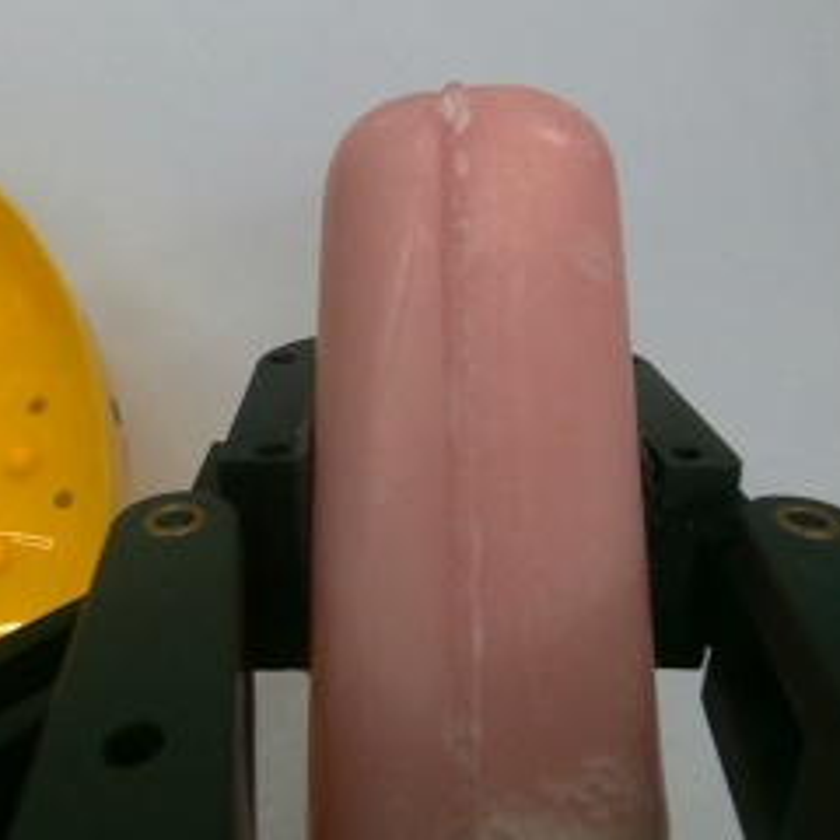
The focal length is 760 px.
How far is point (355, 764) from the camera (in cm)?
6.9
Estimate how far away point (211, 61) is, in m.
0.25
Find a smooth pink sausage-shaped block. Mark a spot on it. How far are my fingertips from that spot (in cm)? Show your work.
Where the fingertips would meet: pixel (432, 387), depth ≈ 10.8 cm
Smooth pink sausage-shaped block: pixel (484, 698), depth ≈ 6.7 cm
Ahead = object depth − fingertip depth = 6.7 − 10.8 = -4.1 cm
Right of the fingertips ≈ 0.3 cm
Down from the fingertips ≈ 2.9 cm
Total distance = √(ahead² + right² + down²) = √((-4.1)² + 0.3² + 2.9²) = 5.0 cm
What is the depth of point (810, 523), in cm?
7.5
